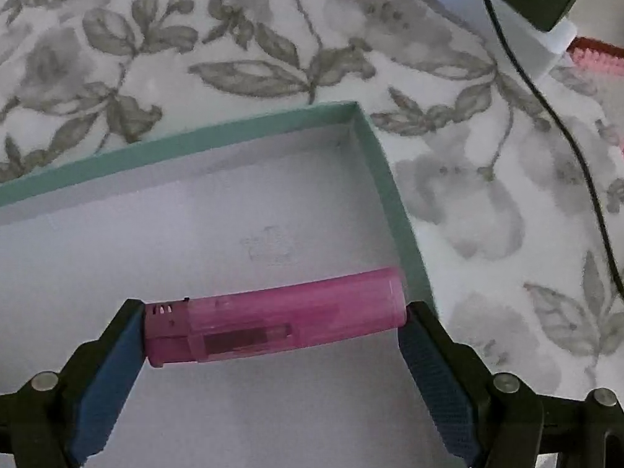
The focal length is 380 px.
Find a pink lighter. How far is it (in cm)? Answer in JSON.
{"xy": [273, 325], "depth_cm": 10.6}
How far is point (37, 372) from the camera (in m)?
0.14
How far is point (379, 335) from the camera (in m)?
0.14
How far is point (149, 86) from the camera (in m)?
0.19
